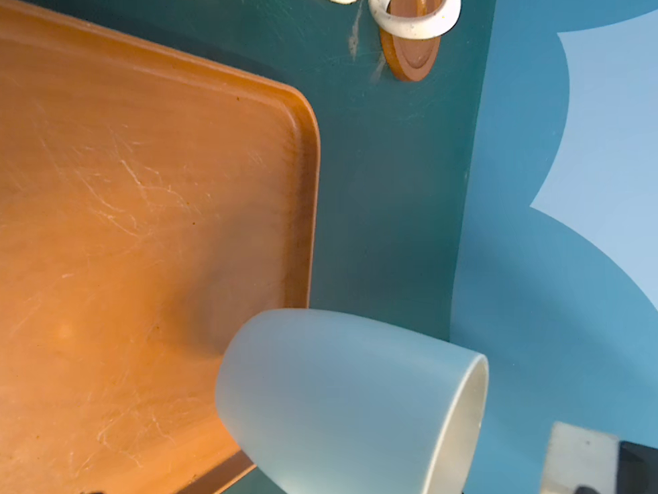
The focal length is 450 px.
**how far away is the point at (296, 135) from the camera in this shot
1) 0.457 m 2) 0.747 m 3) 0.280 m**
3

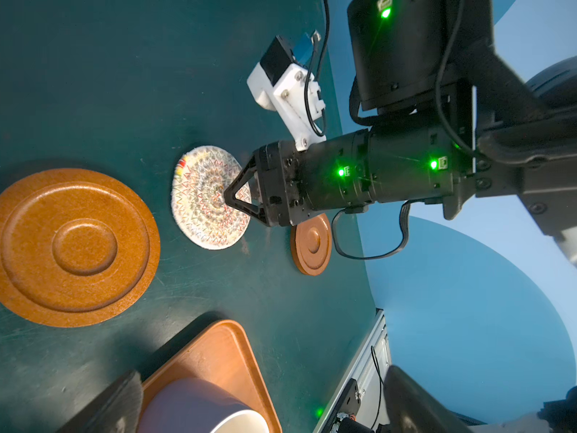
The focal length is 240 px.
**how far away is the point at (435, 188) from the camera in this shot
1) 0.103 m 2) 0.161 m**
2

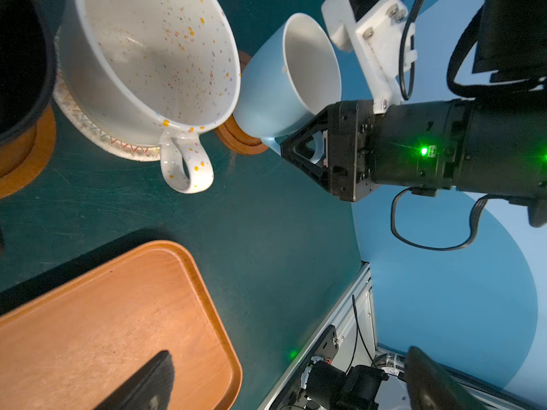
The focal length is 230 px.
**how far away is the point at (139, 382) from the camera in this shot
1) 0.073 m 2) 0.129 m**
1

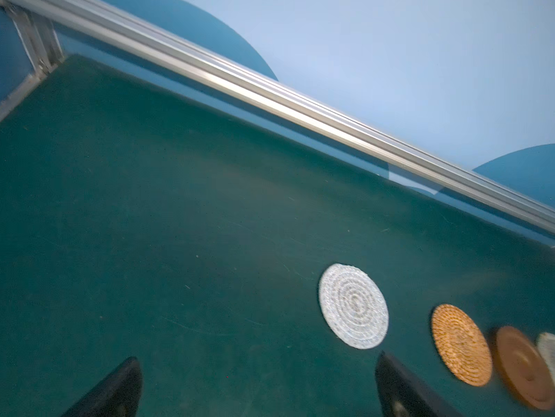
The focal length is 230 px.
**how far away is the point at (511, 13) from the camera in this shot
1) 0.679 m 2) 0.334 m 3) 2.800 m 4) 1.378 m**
2

